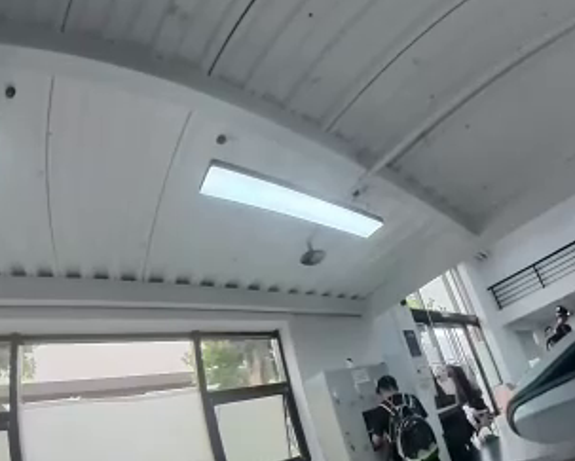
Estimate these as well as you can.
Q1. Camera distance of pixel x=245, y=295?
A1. around 318 centimeters

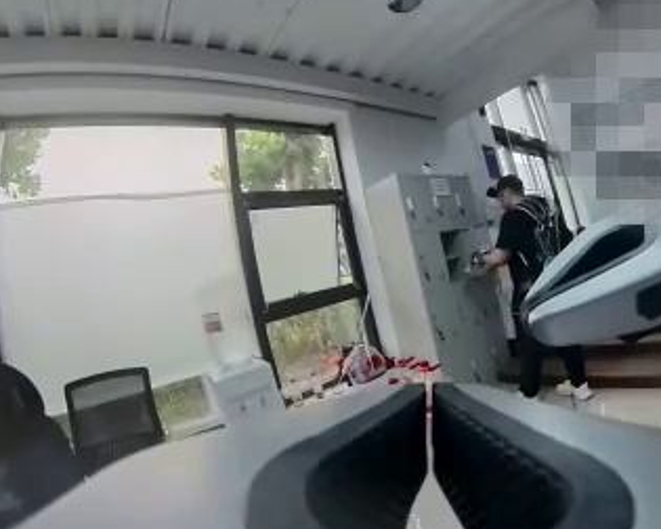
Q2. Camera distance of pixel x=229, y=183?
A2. around 242 centimeters

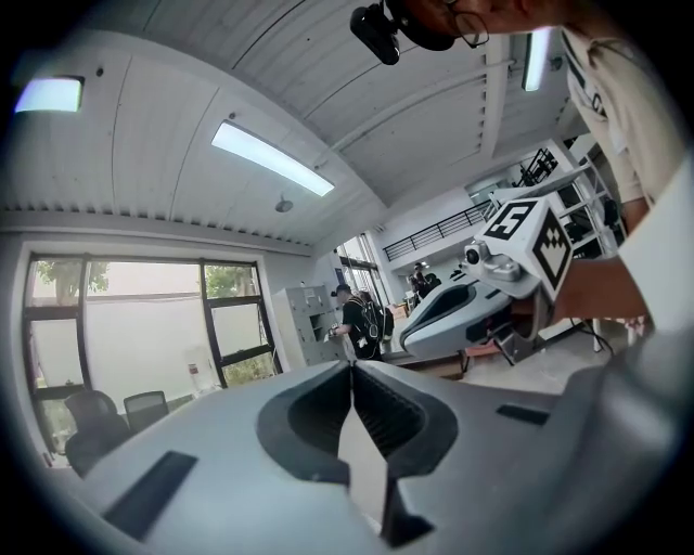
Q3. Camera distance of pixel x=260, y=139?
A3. around 87 centimeters

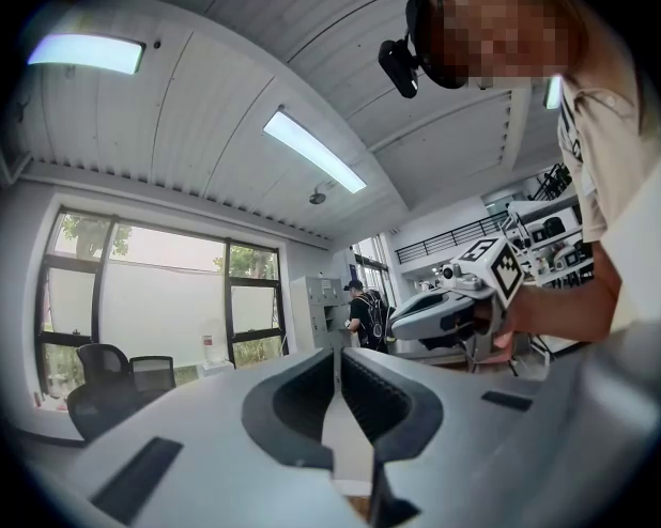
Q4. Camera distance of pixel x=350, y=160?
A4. around 176 centimeters

